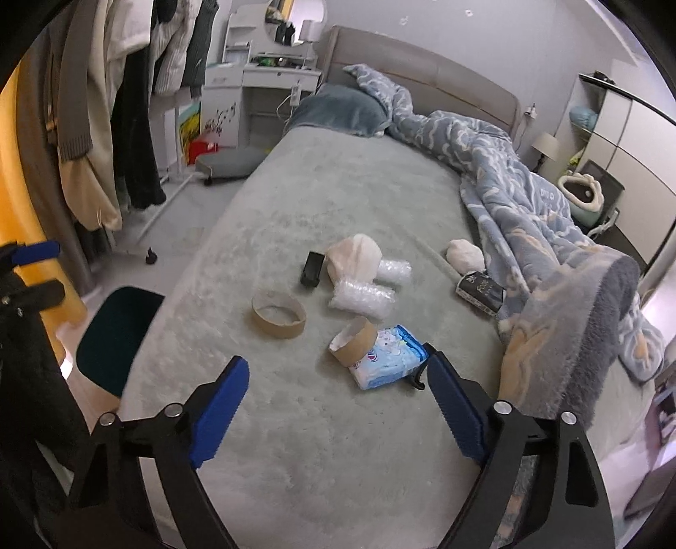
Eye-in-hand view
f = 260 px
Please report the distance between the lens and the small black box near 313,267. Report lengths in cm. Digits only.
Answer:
32.3
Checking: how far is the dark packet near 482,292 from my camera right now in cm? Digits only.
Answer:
33.4
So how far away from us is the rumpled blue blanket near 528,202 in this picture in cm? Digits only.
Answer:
58.7
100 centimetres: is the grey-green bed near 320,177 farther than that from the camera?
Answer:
nope
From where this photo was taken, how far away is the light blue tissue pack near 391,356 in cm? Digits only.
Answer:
23.3
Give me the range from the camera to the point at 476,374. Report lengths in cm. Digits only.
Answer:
26.4
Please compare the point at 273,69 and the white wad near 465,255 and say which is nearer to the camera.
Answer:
white wad near 465,255
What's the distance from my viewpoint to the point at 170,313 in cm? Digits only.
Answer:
25.0
